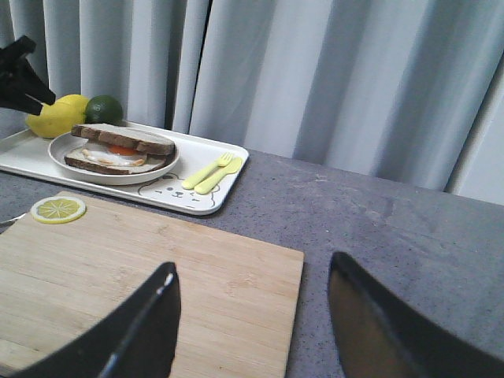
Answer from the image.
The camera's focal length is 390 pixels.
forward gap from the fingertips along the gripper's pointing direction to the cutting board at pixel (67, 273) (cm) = 22.5
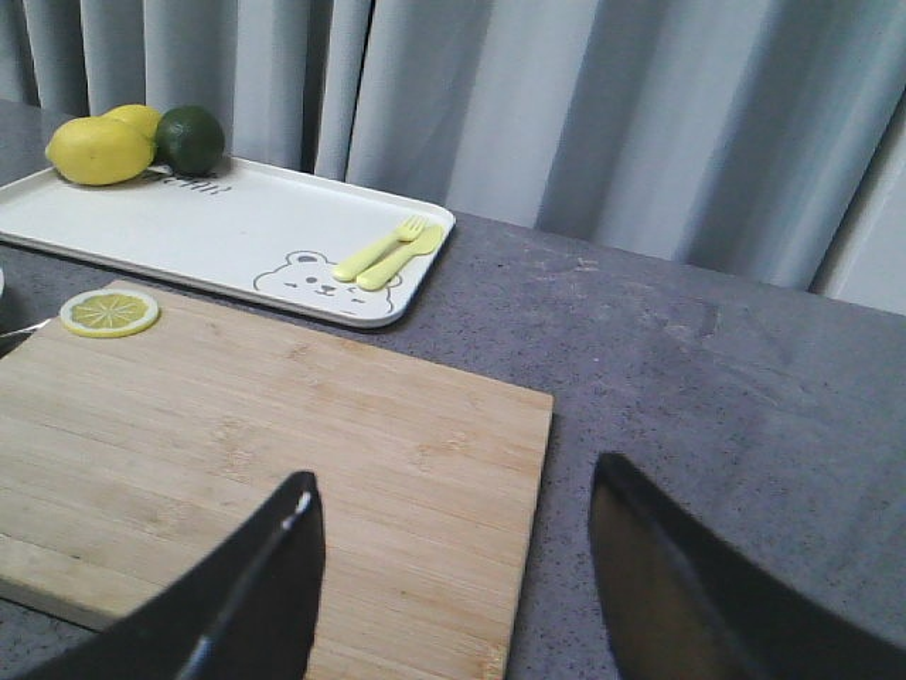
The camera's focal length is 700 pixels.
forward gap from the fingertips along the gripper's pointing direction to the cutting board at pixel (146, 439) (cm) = 22.9
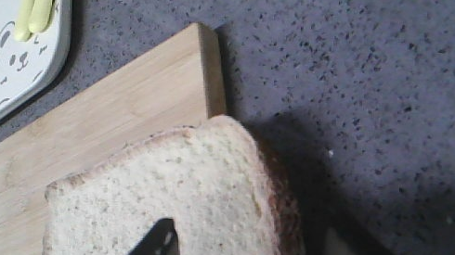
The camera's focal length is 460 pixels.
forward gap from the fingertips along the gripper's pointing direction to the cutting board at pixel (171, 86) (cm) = 13.2
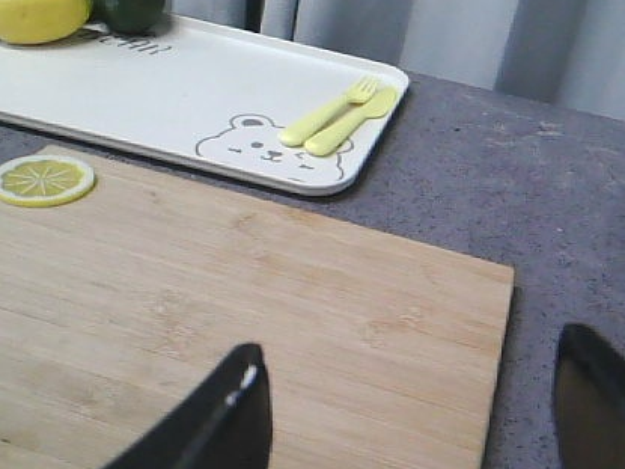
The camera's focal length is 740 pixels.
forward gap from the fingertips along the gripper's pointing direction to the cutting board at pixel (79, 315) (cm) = 22.8
